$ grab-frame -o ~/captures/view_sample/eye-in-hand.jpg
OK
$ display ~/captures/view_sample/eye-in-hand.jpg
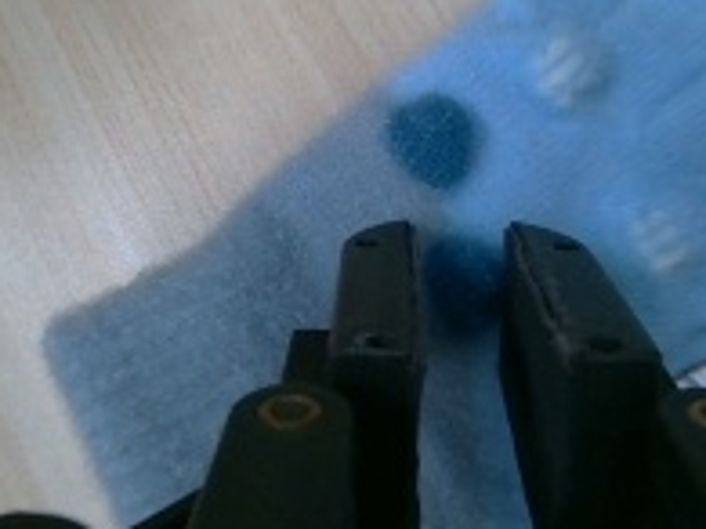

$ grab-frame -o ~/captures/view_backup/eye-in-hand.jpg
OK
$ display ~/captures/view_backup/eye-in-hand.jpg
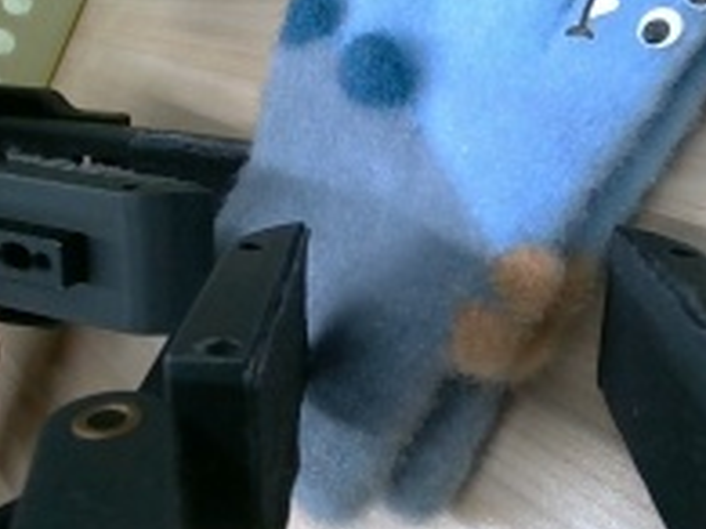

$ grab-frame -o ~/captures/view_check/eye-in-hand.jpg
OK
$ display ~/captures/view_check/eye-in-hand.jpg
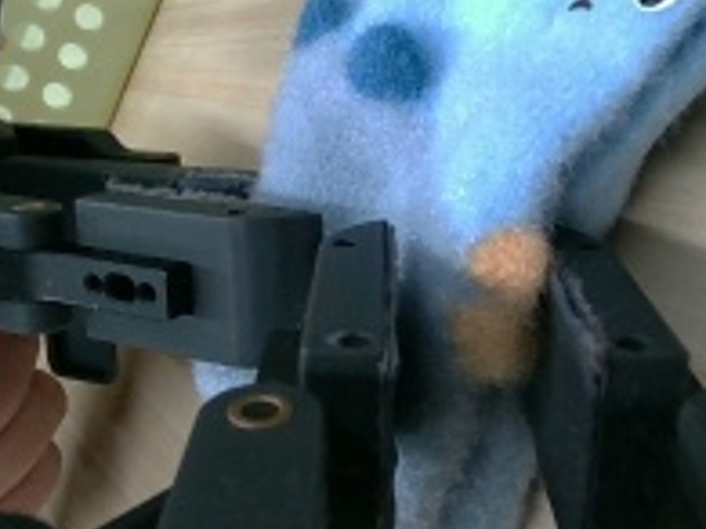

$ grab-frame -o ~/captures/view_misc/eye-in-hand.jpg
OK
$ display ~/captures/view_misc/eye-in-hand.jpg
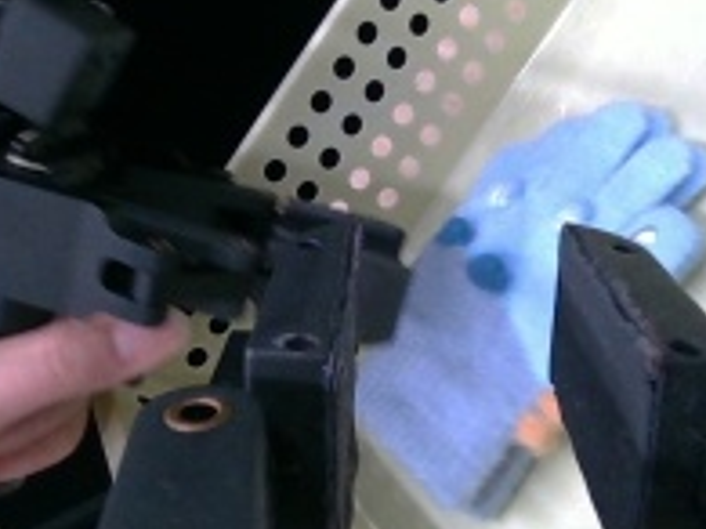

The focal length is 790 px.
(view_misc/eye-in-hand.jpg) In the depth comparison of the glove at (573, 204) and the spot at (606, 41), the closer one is the glove at (573, 204).
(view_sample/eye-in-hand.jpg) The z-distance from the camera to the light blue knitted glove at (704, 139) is 12.3 cm.
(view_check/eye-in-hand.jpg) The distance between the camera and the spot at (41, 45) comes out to 27.2 cm.
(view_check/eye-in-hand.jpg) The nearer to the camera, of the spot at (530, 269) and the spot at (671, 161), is the spot at (530, 269).
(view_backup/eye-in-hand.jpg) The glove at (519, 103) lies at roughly 11.4 cm from the camera.
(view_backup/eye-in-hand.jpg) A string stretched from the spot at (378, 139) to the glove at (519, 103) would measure 2.4 cm.
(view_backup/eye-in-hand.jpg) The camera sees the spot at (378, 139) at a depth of 12.7 cm.
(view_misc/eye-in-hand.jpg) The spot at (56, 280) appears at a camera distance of 19.0 cm.
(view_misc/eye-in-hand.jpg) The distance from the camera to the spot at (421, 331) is 24.8 cm.
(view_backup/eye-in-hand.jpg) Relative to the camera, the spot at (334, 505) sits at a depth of 12.1 cm.
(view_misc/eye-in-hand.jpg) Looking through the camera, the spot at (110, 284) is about 18.8 cm away.
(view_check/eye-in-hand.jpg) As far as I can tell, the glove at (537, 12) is 10.8 cm from the camera.
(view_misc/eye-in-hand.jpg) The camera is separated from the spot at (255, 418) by 7.0 cm.
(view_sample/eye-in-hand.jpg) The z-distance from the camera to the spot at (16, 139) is 14.7 cm.
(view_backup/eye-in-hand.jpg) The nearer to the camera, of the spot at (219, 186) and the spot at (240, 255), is the spot at (240, 255).
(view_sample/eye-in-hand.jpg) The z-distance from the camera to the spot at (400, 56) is 13.9 cm.
